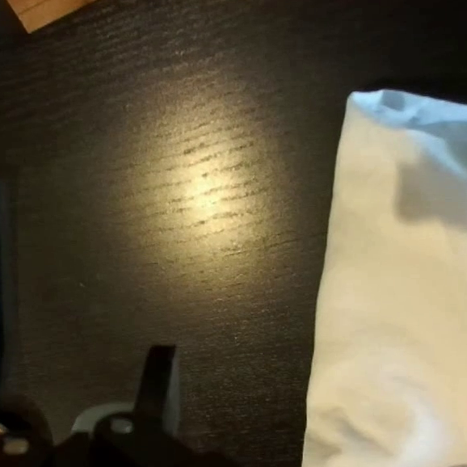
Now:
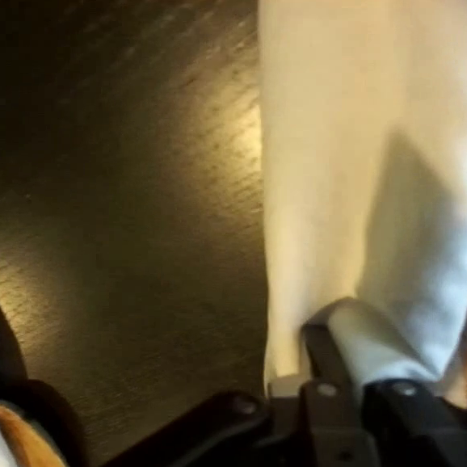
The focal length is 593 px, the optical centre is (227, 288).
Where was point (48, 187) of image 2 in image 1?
[102, 283]
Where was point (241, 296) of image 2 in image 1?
[222, 391]
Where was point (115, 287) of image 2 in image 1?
[127, 361]
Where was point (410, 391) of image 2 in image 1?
on the gripper
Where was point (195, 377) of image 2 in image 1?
hidden
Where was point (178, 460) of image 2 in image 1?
on the gripper
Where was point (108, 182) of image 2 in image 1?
[151, 293]
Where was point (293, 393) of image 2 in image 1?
on the gripper
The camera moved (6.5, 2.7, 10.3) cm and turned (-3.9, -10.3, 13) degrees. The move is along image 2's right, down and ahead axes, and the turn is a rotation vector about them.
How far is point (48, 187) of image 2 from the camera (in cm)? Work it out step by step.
In image 1: (102, 283)
Lens distortion: small
With the camera's turn undone = (102, 283) rotated by (3.9, 10.3, -13) degrees = (207, 259)
Shift in x = 207 - 48 = 159 px
Pixels from centre = 207 - 227 = -20 px
Depth = (focal length * move right - pixels from centre * move ahead) / shift = (593 * 6.5 - (-20) * 10.3) / 159 = (3854.5 - (-206)) / 159 = 4060.5 / 159 = 25.5 cm
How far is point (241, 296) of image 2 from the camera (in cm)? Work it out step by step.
In image 1: (222, 391)
Lens distortion: small
With the camera's turn undone = (222, 391) rotated by (3.9, 10.3, -13) degrees = (347, 338)
Shift in x = 347 - 241 = 106 px
Pixels from centre = 347 - 227 = 120 px
Depth = (focal length * move right - pixels from centre * move ahead) / shift = (593 * 6.5 - 120 * 10.3) / 106 = (3854.5 - 1236) / 106 = 2618.5 / 106 = 24.7 cm
